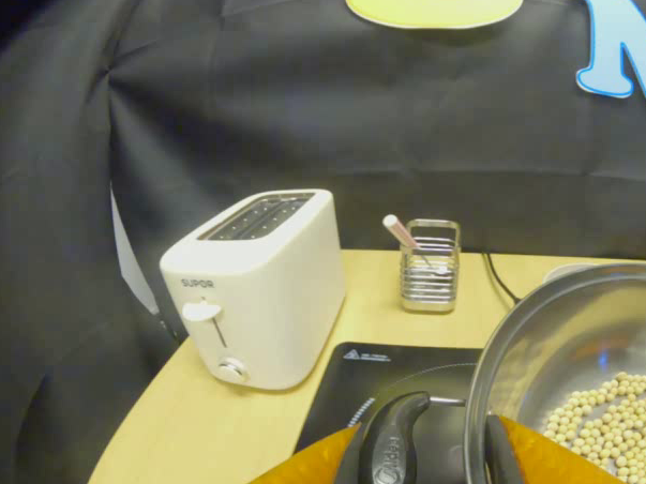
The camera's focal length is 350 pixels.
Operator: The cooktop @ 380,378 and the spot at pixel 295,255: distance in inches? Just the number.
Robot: 6.1
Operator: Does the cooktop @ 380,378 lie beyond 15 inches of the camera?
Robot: No
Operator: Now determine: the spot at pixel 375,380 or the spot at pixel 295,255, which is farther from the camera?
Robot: spot at pixel 295,255
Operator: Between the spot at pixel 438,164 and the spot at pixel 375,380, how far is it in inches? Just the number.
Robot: 16.5
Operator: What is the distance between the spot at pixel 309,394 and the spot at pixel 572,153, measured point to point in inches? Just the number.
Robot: 23.3
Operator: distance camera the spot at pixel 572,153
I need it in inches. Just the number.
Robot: 18.2
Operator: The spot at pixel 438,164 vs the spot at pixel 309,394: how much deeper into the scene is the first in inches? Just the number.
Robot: 8.0
